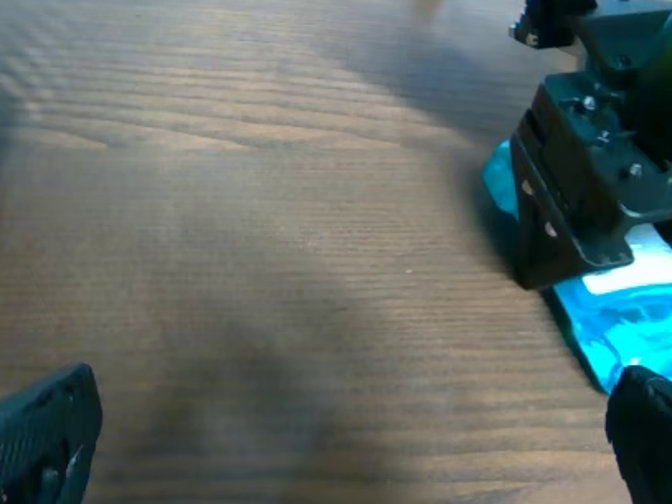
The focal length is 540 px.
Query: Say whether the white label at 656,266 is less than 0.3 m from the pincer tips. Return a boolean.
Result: true
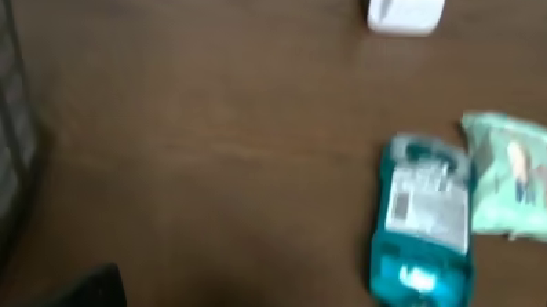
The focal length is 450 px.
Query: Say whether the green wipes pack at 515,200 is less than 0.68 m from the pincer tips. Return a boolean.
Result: true
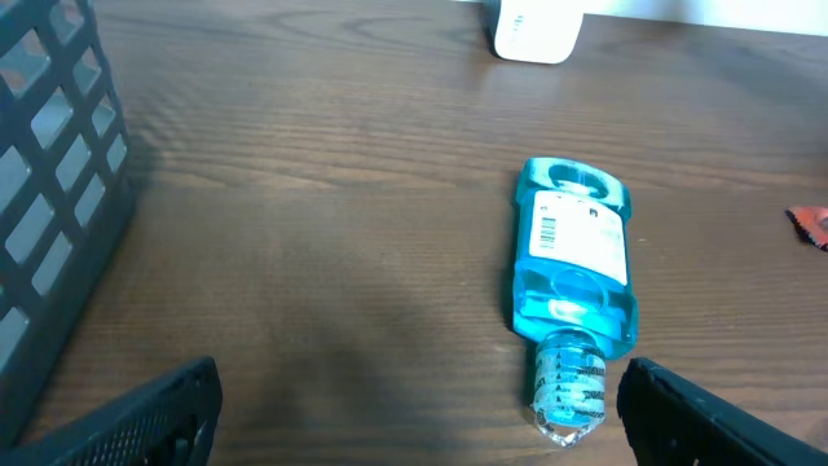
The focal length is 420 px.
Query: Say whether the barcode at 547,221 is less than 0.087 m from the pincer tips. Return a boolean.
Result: false
